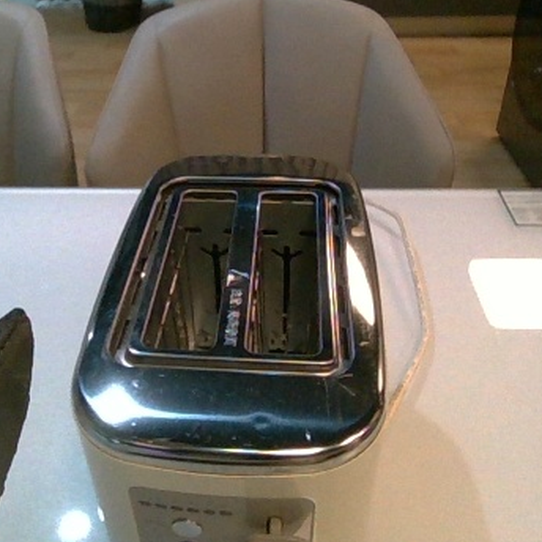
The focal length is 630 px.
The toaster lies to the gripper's left.
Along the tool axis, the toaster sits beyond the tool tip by 13.6 centimeters.
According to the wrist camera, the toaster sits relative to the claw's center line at 15.2 centimeters down.
